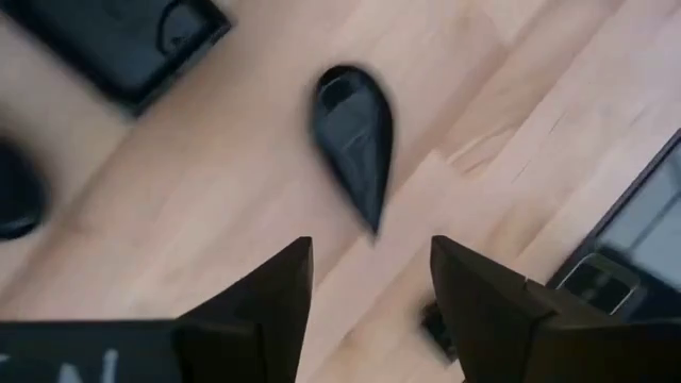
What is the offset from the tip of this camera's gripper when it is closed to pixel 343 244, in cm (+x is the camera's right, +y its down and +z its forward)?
(-1.0, 1.1, 10.1)

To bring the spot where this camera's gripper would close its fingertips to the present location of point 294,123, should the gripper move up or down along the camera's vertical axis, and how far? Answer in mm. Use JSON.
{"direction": "up", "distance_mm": 55}

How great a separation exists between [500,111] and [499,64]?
0.029 metres

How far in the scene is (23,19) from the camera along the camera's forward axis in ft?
0.394

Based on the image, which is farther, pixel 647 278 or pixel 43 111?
pixel 647 278

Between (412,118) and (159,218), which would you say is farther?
(412,118)

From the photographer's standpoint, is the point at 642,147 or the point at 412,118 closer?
the point at 412,118

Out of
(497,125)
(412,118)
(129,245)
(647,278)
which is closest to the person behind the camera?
(129,245)

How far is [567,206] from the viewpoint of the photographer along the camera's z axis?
11.08 inches

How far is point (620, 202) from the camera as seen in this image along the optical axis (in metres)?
0.308

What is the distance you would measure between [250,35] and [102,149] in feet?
0.268

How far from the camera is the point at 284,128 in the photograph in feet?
0.572

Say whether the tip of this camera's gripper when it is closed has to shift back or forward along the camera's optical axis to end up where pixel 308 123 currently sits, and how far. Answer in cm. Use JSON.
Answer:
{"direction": "forward", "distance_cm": 6.8}

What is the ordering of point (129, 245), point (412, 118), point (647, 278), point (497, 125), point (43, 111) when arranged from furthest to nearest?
1. point (647, 278)
2. point (497, 125)
3. point (412, 118)
4. point (129, 245)
5. point (43, 111)

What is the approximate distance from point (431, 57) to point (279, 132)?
0.309 feet

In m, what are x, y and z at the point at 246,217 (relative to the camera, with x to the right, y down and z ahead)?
(-0.051, 0.012, 0.183)

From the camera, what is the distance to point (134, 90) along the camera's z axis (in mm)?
140

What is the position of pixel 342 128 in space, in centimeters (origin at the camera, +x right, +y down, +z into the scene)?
(-0.1, -3.3, 17.0)

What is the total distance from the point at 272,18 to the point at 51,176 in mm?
117

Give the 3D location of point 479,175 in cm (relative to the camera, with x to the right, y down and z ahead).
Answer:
(9.2, -1.3, 23.3)

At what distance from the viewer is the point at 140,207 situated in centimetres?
16.2

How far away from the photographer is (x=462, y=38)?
0.636 ft

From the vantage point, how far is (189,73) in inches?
5.94

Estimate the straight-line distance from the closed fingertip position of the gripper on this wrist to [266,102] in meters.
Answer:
0.098

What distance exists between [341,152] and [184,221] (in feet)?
0.281

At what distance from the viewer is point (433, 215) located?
0.230m

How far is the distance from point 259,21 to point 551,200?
24.8 centimetres
